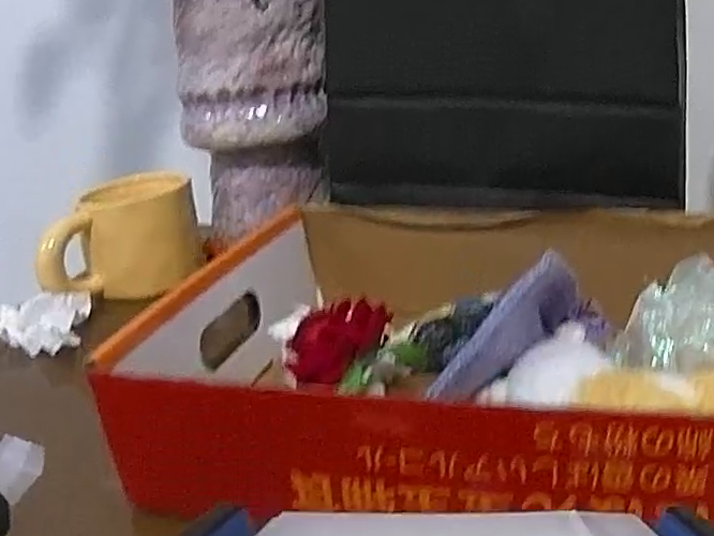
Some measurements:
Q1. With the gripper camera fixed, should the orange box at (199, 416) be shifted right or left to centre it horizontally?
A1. Right

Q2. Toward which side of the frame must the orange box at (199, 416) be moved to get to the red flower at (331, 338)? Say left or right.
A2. Right

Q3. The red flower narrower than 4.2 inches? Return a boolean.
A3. True

